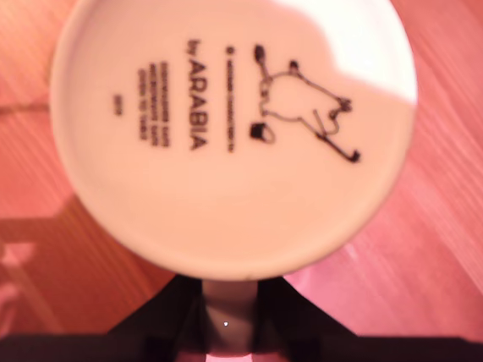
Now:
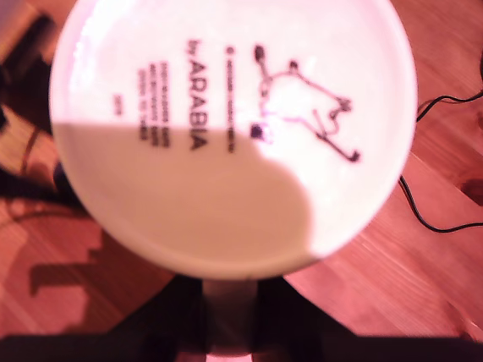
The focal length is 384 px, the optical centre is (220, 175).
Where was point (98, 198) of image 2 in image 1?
moved
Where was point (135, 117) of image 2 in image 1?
moved
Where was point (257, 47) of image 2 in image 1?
moved
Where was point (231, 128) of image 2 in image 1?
moved
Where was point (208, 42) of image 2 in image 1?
moved
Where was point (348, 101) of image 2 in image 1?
moved
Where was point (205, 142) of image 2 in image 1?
moved
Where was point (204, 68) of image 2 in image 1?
moved
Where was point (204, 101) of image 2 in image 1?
moved
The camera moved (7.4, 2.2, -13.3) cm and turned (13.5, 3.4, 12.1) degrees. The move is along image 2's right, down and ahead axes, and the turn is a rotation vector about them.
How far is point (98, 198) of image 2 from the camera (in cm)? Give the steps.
Match in image 1: it moved, so can't triangulate
Depth by eye ≈ 7.6 cm
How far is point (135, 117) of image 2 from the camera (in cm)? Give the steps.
Match in image 1: it moved, so can't triangulate
Depth by eye ≈ 7.7 cm
